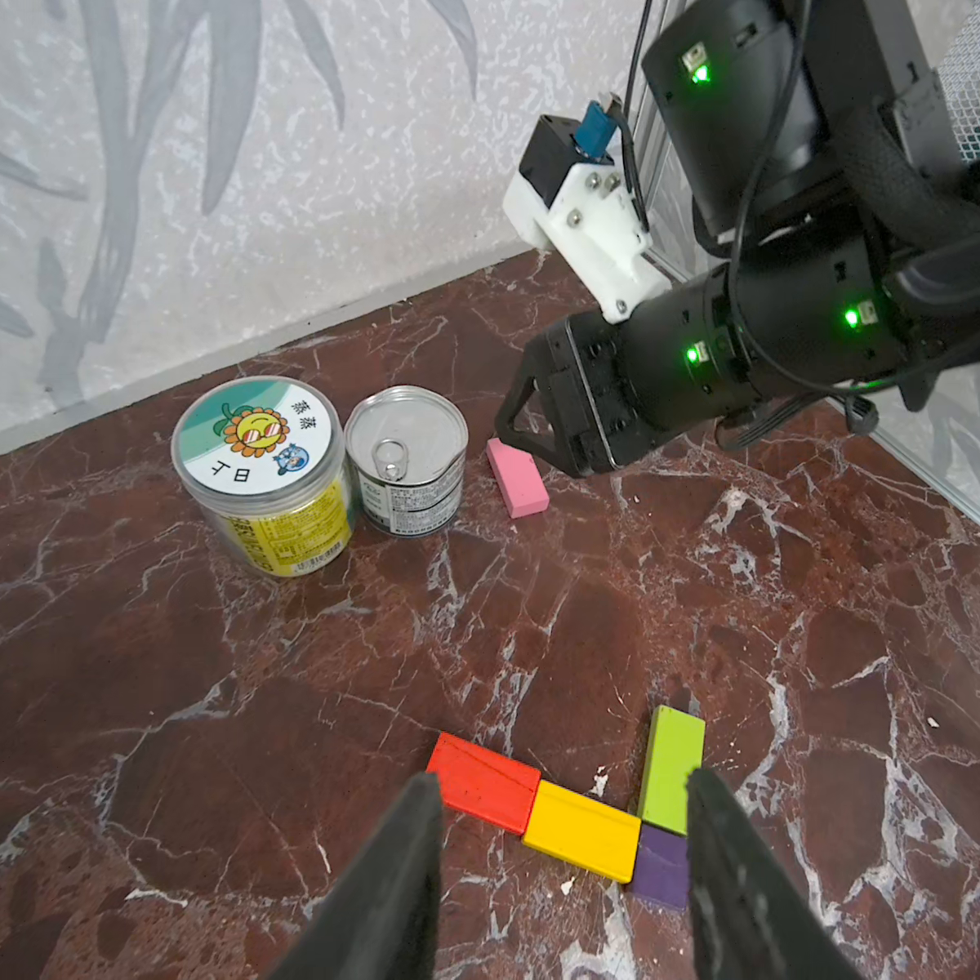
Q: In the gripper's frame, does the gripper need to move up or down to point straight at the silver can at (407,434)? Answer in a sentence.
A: It's down in the gripper's frame.
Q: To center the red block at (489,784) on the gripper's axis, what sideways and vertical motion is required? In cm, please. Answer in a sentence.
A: It's 4.0 centimetres left and 17.9 centimetres down.
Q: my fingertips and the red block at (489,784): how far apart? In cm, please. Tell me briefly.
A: Estimated at 22.8 centimetres.
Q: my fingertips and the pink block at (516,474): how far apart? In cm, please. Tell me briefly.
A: Estimated at 32.2 centimetres.
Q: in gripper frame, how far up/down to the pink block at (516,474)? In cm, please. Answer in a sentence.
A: Go 8.8 centimetres down.
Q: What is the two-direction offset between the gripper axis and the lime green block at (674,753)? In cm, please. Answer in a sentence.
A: Go 6.6 centimetres right and 18.9 centimetres down.
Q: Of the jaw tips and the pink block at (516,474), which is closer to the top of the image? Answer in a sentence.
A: The pink block at (516,474) is nearer the top of the image than the jaw tips.
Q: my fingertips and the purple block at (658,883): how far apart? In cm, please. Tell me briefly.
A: Estimated at 24.3 centimetres.
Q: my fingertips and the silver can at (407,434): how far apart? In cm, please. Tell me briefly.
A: Estimated at 28.8 centimetres.
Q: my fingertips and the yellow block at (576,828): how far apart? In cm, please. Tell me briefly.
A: Estimated at 23.1 centimetres.
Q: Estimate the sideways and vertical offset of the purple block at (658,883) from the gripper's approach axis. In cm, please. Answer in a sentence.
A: Move 5.0 centimetres right and 21.3 centimetres down.
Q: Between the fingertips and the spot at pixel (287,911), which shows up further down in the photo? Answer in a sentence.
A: In the photo, the spot at pixel (287,911) appears further down.
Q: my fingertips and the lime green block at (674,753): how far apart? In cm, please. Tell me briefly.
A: Estimated at 25.7 centimetres.
